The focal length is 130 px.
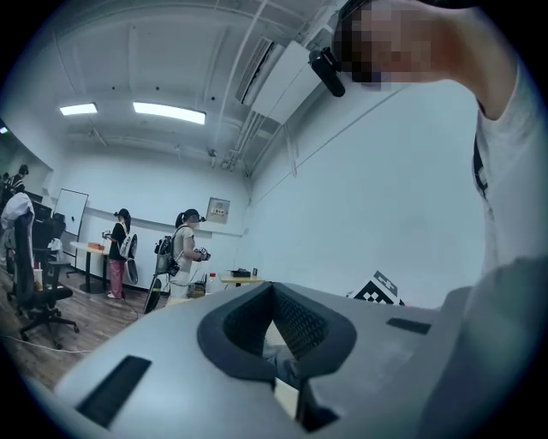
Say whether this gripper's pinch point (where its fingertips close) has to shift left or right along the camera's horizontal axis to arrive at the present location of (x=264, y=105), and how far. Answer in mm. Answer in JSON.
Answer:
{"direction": "left", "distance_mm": 128}

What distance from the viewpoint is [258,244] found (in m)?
2.190

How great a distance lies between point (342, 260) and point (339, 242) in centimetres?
12.9

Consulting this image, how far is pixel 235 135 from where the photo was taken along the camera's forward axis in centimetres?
227.5

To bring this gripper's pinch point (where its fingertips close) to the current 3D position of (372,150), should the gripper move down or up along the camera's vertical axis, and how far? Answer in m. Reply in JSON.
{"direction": "up", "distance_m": 0.531}

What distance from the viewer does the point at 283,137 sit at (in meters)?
2.008

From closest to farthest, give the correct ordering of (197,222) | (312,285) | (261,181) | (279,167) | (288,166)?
(312,285)
(197,222)
(288,166)
(279,167)
(261,181)

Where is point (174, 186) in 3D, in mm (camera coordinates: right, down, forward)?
(-2125, -711, 2340)

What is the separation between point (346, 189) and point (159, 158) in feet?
11.745

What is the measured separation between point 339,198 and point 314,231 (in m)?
0.353

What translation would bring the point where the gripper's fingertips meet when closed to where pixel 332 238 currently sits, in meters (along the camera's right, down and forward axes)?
(0.441, 0.092, 0.818)

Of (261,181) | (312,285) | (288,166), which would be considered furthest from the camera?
(261,181)

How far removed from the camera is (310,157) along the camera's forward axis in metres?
1.322

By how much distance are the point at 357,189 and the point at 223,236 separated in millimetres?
2618

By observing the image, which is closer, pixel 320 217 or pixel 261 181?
pixel 320 217

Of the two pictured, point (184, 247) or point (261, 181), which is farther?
point (261, 181)

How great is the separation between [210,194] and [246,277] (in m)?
1.968

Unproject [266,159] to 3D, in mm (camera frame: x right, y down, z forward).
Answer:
(-140, -1257, 2539)

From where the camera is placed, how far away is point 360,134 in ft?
2.605

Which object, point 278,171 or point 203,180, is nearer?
point 278,171

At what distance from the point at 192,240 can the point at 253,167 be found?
2.263 metres

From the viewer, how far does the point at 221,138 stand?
2309mm

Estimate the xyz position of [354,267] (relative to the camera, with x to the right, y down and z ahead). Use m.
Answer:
(0.521, 0.309, 0.723)

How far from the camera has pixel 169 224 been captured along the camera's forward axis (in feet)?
7.251

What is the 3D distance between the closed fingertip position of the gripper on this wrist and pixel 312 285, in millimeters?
1068

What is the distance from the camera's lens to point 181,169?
96.75 inches

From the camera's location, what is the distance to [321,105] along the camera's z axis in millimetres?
1258
